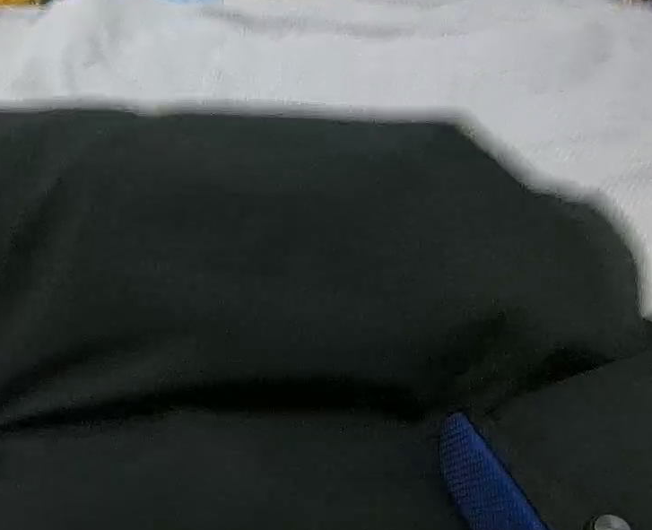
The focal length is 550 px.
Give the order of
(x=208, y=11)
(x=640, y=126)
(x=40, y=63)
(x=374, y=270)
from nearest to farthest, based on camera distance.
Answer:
(x=374, y=270), (x=640, y=126), (x=40, y=63), (x=208, y=11)

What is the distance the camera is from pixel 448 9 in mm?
632

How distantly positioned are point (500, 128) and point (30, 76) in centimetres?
47.7

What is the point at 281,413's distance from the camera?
113 mm

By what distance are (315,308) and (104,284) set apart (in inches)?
1.71

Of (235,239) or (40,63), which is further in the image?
(40,63)

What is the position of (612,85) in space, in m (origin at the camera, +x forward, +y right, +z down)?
(0.501, 0.309, -0.178)

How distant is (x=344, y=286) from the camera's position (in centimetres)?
11.8

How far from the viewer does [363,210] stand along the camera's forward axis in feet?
0.411

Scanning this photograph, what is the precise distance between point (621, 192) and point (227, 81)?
0.364m

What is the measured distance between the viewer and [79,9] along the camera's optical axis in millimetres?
609

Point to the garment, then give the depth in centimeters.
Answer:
(167, 244), 11.1 centimeters

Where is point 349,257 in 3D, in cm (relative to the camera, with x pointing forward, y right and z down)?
(12.0, 0.5, -0.2)

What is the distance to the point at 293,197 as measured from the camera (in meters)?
0.121

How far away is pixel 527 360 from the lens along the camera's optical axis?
12.6 centimetres

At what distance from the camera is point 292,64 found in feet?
1.724

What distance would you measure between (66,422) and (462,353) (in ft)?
0.284

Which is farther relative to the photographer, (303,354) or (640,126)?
(640,126)
